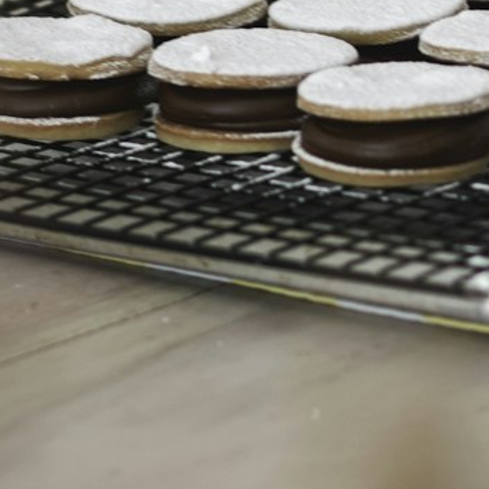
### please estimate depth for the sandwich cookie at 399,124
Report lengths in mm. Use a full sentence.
Judging by eye, the sandwich cookie at 399,124 is 1145 mm from the camera.

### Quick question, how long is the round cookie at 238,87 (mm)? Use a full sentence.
In the real world, the longest dimension of the round cookie at 238,87 is about 62 mm.

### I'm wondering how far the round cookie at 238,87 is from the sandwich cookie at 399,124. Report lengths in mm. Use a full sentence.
The sandwich cookie at 399,124 and the round cookie at 238,87 sit about 56 mm from each other.

